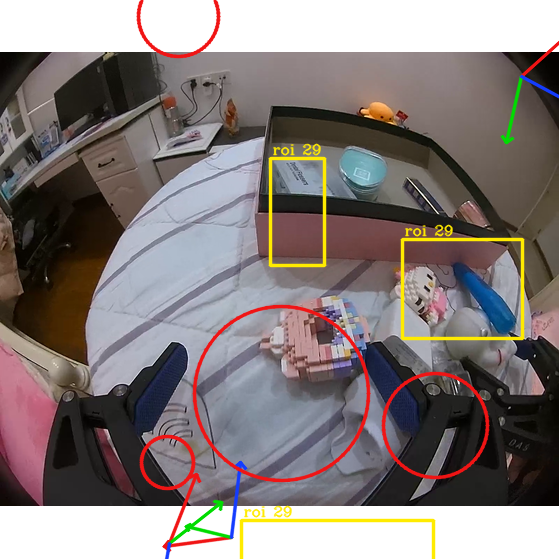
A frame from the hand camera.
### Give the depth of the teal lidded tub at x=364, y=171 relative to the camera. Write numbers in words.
Seven inches.

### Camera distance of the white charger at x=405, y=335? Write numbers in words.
Four inches.

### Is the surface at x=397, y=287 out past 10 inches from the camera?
No.

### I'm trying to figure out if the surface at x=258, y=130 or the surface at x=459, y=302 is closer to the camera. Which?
The surface at x=459, y=302.

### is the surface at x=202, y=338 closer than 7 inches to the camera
Yes.

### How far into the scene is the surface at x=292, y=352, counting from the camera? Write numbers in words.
Four inches.

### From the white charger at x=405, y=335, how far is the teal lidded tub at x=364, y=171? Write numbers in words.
Six inches.

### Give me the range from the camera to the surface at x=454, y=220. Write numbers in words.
Five inches.

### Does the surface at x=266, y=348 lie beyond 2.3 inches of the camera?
Yes.

